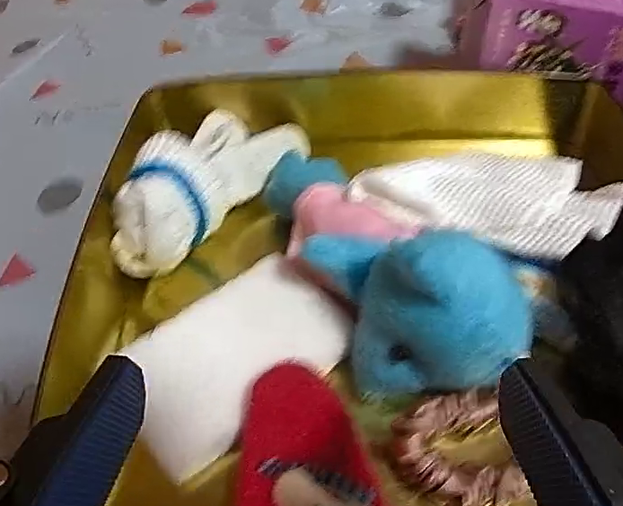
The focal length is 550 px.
Along the camera's viewing axis, the purple box at (568, 25) is 269 mm out.
Of the pink scrunchie at (450, 457) and the red knitted sock at (306, 501), the lower depth value goes to the red knitted sock.
Relative to the camera, the blue plush at (434, 303) sits at a depth of 180 mm.
Between the white sponge at (233, 356) and the gold tray at (397, 97), the greater distance from the camera belongs to the gold tray.
The estimated distance from the pink scrunchie at (450, 457) to the red knitted sock at (306, 501) is 69 mm.
The depth of the white bunny toy at (180, 197) is 242 mm.
The distance from the camera to the surface at (434, 293) is 177 mm.
The image puts the surface at (310, 61) at a depth of 390 mm.
